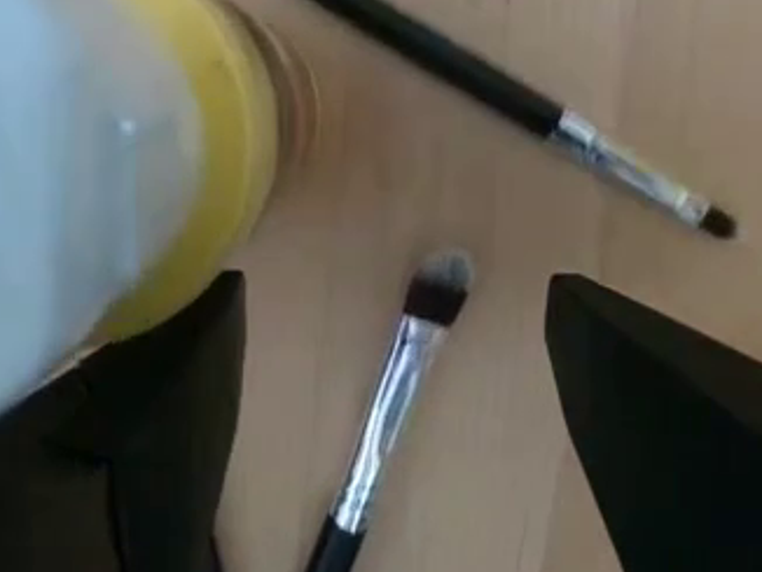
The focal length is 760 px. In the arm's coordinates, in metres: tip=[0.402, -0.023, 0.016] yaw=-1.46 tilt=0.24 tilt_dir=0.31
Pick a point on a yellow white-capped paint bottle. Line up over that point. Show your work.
Yellow white-capped paint bottle: pixel (185, 113)
Spot straight below the gripper: (399, 261)
Gap right in the image ≈ -0.020 m
Gap up in the image ≈ 0.029 m
Image right, in the arm's axes = (cos(yaw), sin(yaw)) = (cos(-1.46), sin(-1.46)) = (0.111, -0.994)
Image up, in the arm's axes = (-sin(yaw), cos(yaw)) = (0.994, 0.111)
Move = gap right × image right + gap up × image up = -0.020 × (0.111, -0.994) + 0.029 × (0.994, 0.111) = (0.027, 0.023) m
New position = tip + move = (0.402, -0.023) + (0.027, 0.023) = (0.429, 0.000) m
Distance to move = √(0.027² + 0.023²) = 0.035 m
Already lined up (within 0.02 m)? 0.035 ≥ 0.02, so no
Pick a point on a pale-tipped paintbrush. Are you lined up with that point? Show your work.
Pale-tipped paintbrush: pixel (396, 393)
Spot straight below the gripper: (399, 261)
Gap right in the image ≈ -0.001 m
Gap up in the image ≈ -0.023 m
Image right, in the arm's axes = (cos(yaw), sin(yaw)) = (cos(-1.46), sin(-1.46)) = (0.111, -0.994)
Image up, in the arm's axes = (-sin(yaw), cos(yaw)) = (0.994, 0.111)
Move = gap right × image right + gap up × image up = -0.001 × (0.111, -0.994) + (-0.023) × (0.994, 0.111) = (-0.023, -0.002) m
New position = tip + move = (0.402, -0.023) + (-0.023, -0.002) = (0.379, -0.025) m
Distance to move = √((-0.023)² + (-0.002)²) = 0.023 m
Lined up (within 0.02 m)? 0.023 ≥ 0.02, so no
